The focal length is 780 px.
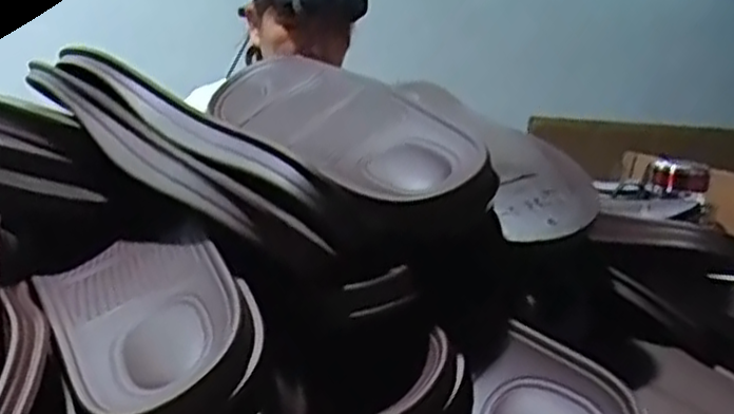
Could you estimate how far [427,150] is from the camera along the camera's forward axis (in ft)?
1.416

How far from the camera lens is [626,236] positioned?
0.531m

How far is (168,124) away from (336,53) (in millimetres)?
840

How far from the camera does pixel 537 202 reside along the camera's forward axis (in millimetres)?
458

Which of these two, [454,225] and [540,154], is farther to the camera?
[540,154]

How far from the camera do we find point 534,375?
1.235ft

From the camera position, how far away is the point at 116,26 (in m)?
1.900

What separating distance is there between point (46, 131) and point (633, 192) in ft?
2.513

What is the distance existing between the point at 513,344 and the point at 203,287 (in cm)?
15.5

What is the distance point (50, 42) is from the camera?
1978 millimetres

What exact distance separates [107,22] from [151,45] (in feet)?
0.466

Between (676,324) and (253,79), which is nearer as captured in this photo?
(676,324)

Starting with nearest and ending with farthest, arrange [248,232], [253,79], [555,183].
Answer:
1. [248,232]
2. [555,183]
3. [253,79]

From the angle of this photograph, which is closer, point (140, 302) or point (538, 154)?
point (140, 302)

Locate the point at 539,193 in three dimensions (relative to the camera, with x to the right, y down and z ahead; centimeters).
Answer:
(10.3, -0.8, 46.7)

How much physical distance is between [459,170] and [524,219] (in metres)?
0.065

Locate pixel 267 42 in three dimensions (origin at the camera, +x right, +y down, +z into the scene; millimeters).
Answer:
(-158, -260, 1241)

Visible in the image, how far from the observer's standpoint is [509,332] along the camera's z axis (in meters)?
0.391

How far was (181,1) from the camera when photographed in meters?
1.759

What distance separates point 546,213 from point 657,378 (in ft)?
0.391

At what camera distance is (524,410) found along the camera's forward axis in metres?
0.370

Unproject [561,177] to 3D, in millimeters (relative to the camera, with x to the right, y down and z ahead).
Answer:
(118, -18, 474)

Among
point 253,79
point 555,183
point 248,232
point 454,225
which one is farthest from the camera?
point 253,79
